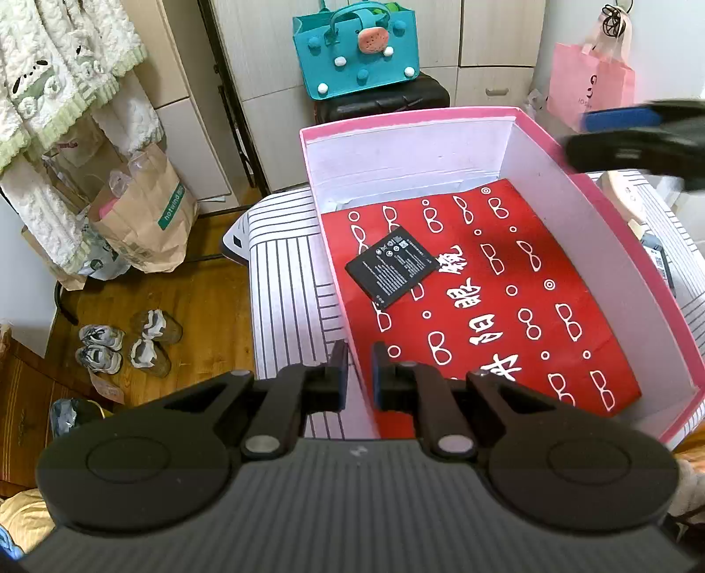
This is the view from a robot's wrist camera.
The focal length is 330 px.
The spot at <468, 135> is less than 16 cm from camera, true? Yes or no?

No.

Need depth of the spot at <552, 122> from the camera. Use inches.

36 in.

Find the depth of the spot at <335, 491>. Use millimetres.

46 mm.

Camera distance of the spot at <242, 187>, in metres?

1.27 m.

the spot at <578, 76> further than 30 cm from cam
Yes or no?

Yes.

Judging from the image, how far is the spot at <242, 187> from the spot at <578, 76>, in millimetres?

1293 mm.

